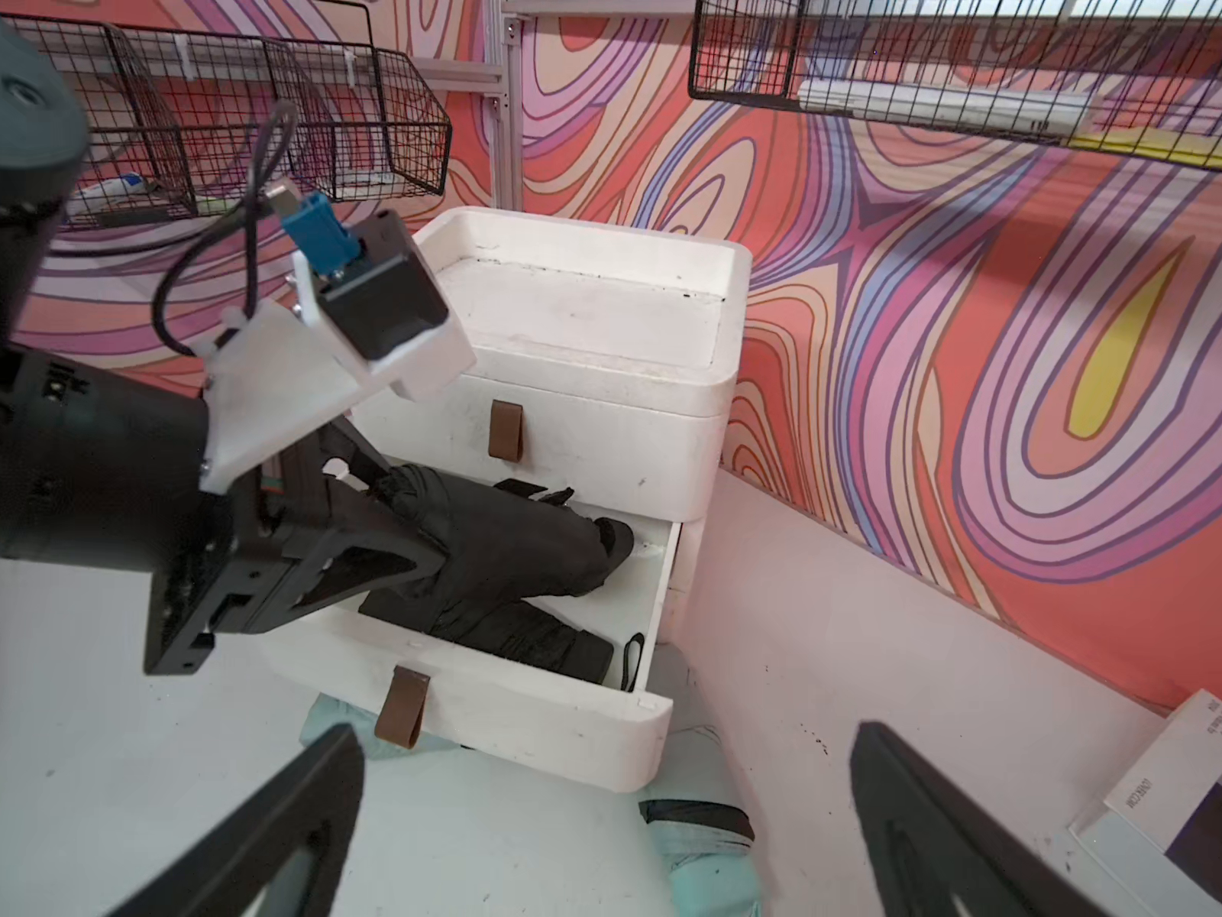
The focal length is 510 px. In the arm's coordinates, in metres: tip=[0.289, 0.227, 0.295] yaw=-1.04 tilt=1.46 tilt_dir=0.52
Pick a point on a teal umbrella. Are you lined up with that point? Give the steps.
Teal umbrella: pixel (714, 873)
Where the gripper would land if it went straight down: below the picture
Offset right in the picture ≈ 0.083 m
Offset up in the picture ≈ 0.075 m
Picture right, in the arm's axes = (cos(yaw), sin(yaw)) = (cos(-1.04), sin(-1.04)) = (0.506, -0.862)
Picture up, in the arm's axes = (-sin(yaw), cos(yaw)) = (0.862, 0.506)
Move = offset right × picture right + offset up × picture up = 0.083 × (0.506, -0.862) + 0.075 × (0.862, 0.506) = (0.107, -0.034) m
New position = tip + move = (0.289, 0.227) + (0.107, -0.034) = (0.396, 0.193) m
Distance to move = √(0.107² + (-0.034)²) = 0.112 m
Lined up (within 0.02 m)? 0.112 ≥ 0.02, so no
